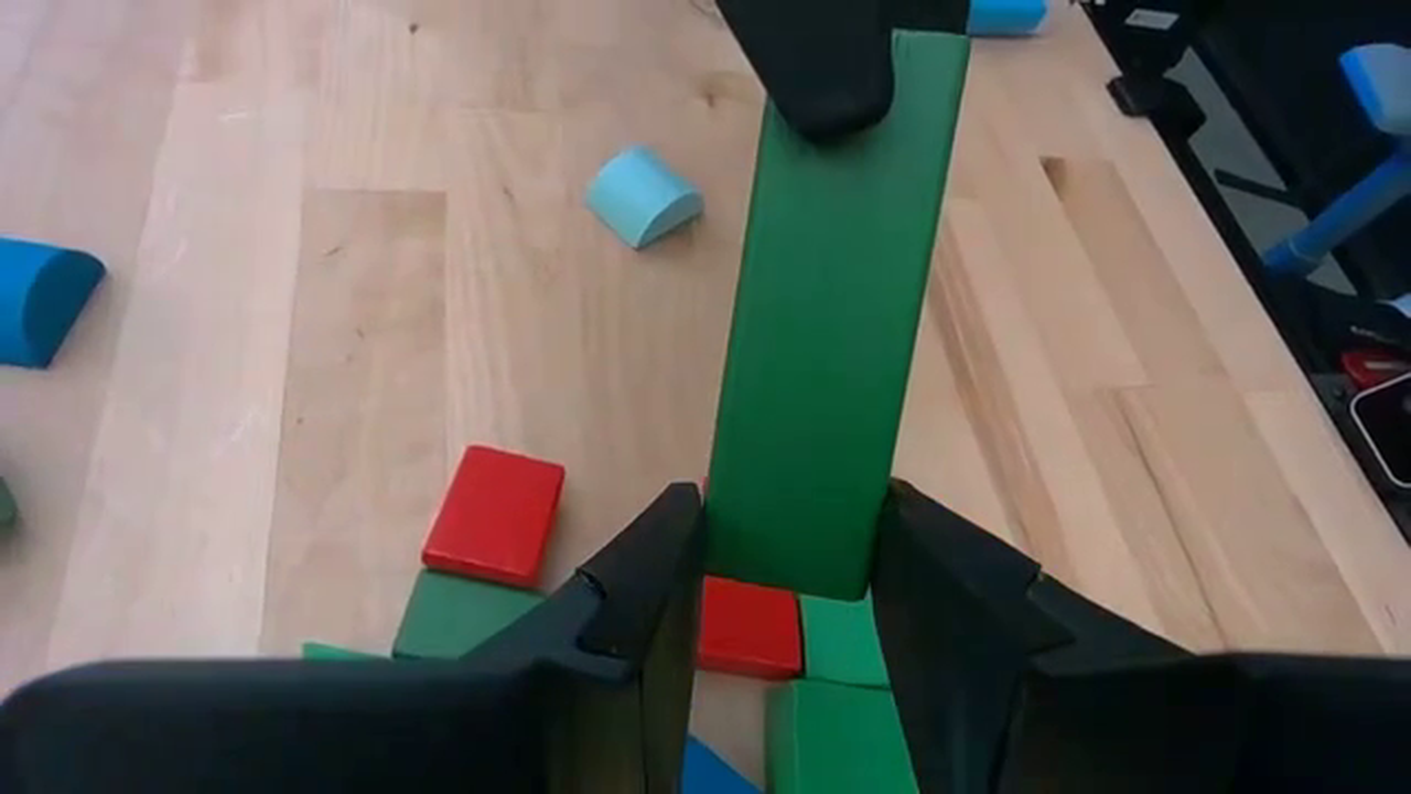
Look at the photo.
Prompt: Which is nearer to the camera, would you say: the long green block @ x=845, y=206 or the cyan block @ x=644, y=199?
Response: long green block

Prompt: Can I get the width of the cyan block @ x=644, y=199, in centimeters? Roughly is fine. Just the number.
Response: 3

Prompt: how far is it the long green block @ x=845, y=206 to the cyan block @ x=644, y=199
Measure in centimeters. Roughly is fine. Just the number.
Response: 19

